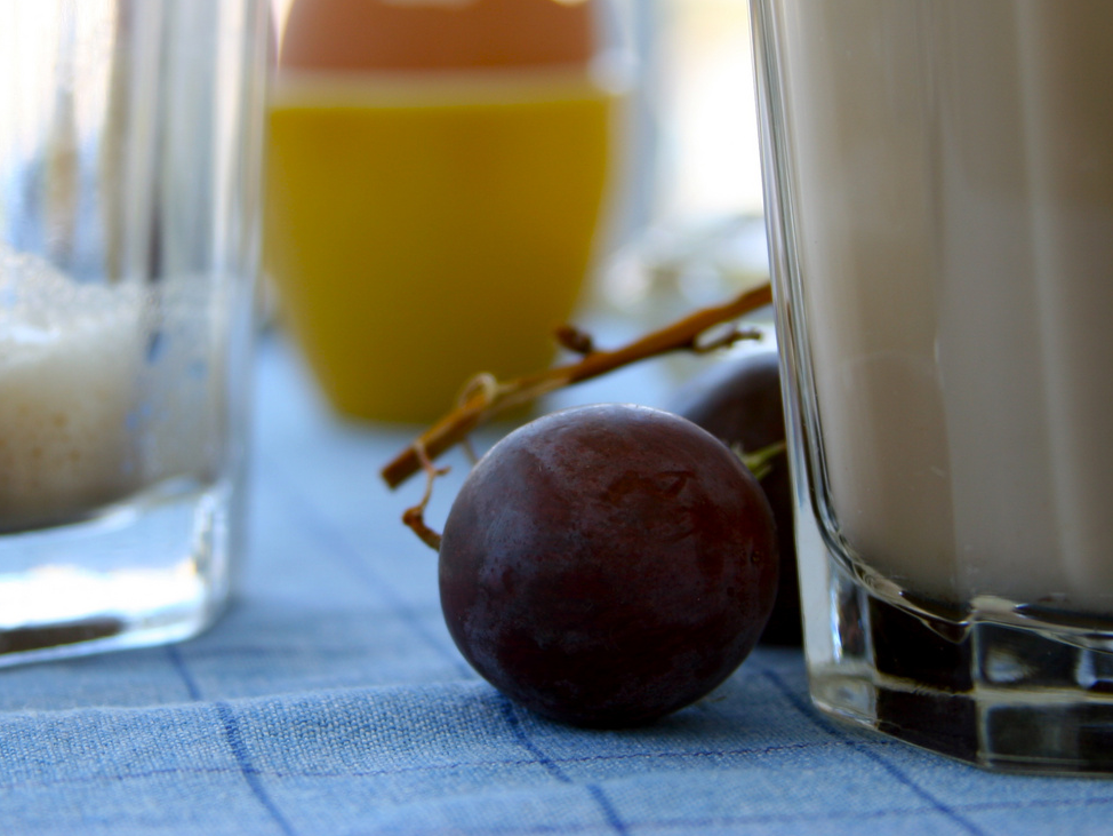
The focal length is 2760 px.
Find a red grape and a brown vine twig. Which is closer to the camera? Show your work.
Red grape: pixel (607, 563), depth ≈ 18.0 cm
Brown vine twig: pixel (563, 376), depth ≈ 20.8 cm
Compare the depths: 18.0 < 20.8
Closer to the camera: red grape
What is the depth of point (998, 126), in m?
0.18
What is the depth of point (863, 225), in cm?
18.5
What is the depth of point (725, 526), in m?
0.18
